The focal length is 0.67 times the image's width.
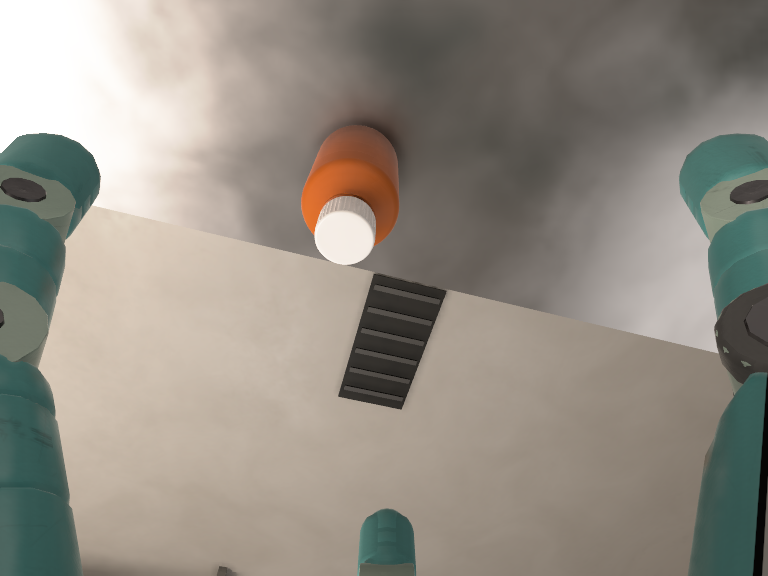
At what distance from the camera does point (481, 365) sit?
4.975 feet

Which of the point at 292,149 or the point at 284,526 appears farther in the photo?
the point at 284,526

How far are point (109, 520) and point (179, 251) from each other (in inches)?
47.51

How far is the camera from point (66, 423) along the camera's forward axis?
165.7 centimetres

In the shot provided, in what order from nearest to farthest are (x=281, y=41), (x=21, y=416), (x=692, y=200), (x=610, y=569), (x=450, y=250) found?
(x=21, y=416)
(x=692, y=200)
(x=281, y=41)
(x=450, y=250)
(x=610, y=569)

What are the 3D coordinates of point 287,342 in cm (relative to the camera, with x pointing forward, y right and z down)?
(148.2, -27.5, 15.5)

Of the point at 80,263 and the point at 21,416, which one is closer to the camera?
the point at 21,416

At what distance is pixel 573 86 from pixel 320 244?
6.26 inches

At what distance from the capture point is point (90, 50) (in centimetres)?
25.8

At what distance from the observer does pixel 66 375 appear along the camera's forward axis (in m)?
1.555

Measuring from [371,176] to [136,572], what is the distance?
2412 millimetres

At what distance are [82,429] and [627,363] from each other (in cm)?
169.8

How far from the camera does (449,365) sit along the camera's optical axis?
1518 millimetres

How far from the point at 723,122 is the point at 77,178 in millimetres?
299

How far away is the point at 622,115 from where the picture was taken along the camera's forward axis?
0.887 feet

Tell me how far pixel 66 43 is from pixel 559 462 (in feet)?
5.852

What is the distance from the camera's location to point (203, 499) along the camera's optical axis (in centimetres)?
184.1

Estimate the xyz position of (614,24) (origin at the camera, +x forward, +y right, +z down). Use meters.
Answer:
(0.249, 0.110, -0.126)

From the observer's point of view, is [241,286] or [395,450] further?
[395,450]

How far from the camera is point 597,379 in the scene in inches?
60.57

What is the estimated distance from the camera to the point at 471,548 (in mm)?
1970

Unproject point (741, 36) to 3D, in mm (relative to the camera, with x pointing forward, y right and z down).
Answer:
(251, 172, -121)

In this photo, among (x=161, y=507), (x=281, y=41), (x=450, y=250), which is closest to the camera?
(x=281, y=41)
